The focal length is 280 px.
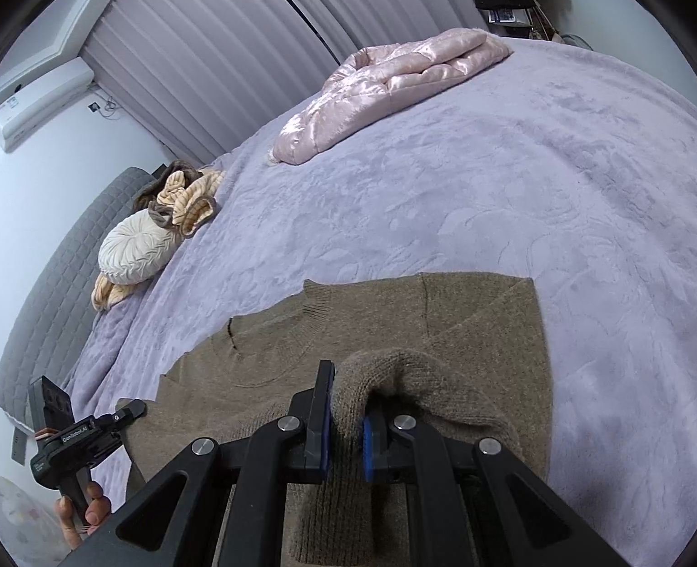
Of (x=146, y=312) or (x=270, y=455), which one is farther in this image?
(x=146, y=312)

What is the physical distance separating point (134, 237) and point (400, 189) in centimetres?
88.0

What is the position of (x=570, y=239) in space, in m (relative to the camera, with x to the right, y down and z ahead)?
(0.156, -0.034, 0.150)

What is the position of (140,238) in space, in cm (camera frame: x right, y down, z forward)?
(-66.7, -15.5, 71.2)

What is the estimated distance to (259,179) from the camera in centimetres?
64.3

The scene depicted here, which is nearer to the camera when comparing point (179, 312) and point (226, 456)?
point (226, 456)

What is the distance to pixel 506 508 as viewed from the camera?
0.04m

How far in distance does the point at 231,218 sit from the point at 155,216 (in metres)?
0.42

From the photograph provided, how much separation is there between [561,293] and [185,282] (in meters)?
0.61

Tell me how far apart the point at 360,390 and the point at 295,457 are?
1.50 inches

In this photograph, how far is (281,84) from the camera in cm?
131.3

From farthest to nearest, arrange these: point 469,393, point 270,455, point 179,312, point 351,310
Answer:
point 179,312 → point 351,310 → point 469,393 → point 270,455

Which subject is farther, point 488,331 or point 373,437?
point 488,331

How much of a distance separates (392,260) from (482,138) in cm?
18.5

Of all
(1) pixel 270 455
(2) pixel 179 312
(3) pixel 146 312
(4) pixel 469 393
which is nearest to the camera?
(1) pixel 270 455

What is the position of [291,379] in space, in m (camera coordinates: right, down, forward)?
(-0.045, 0.076, 0.208)

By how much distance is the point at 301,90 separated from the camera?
52.68 inches

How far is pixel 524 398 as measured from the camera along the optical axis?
113 millimetres

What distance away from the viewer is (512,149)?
0.731ft

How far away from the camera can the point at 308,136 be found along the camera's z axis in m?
0.52

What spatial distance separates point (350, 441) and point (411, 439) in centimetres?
2.4

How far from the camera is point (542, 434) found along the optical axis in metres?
0.10

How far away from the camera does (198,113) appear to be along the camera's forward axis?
4.769 ft
